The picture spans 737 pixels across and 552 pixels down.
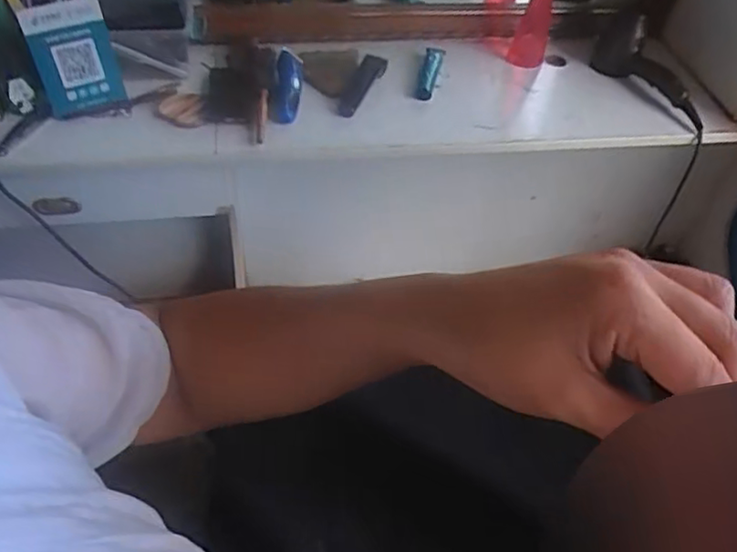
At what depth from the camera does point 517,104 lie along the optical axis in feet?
3.89

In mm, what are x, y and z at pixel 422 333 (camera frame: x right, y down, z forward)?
(21, 23, 249)

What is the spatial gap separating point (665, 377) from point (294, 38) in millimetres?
1148

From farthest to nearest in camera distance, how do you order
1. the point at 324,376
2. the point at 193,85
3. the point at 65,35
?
the point at 193,85 > the point at 65,35 > the point at 324,376

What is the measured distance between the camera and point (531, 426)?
0.62m

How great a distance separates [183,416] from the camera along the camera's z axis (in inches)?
14.69

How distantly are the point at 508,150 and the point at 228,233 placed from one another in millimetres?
516

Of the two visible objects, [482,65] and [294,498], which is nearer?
[294,498]

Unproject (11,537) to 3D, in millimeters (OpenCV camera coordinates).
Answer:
(-121, 89, 214)

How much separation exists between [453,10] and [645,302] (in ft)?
3.67

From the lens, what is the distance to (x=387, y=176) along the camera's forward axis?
3.611 feet

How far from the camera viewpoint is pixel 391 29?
122.3 cm

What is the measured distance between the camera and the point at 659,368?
21.3cm

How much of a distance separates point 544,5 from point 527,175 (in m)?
0.33

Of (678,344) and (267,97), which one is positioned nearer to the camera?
(678,344)

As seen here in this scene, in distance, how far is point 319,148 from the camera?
3.452 feet

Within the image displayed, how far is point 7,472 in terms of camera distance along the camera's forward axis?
234 millimetres

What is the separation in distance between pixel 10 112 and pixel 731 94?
1.39 m

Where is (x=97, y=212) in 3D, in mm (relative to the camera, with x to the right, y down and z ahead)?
(-454, -106, 1056)

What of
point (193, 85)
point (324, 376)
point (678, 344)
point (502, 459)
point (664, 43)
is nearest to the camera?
point (678, 344)

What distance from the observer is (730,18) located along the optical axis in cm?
128.2

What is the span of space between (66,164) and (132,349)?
774mm

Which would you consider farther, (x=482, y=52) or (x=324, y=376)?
(x=482, y=52)
